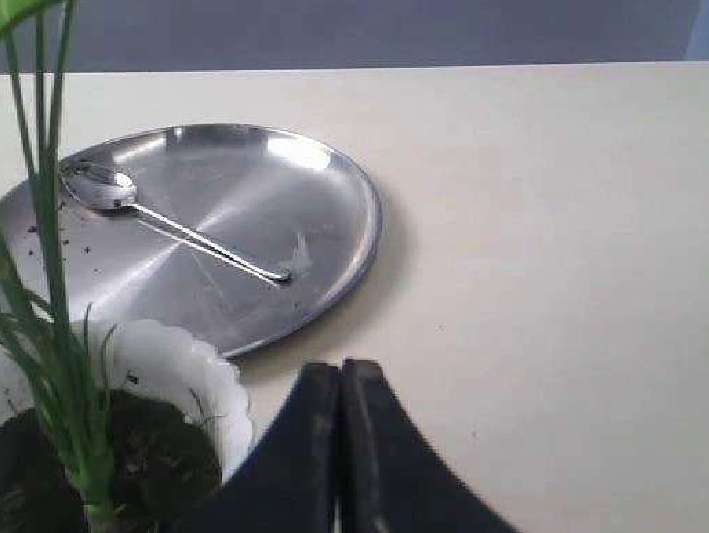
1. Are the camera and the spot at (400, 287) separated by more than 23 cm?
yes
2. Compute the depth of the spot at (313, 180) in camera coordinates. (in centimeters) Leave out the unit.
48.2
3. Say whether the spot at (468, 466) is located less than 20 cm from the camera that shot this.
no
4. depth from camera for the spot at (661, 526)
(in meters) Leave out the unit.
0.288
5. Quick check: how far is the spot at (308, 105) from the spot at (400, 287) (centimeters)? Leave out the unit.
25.4
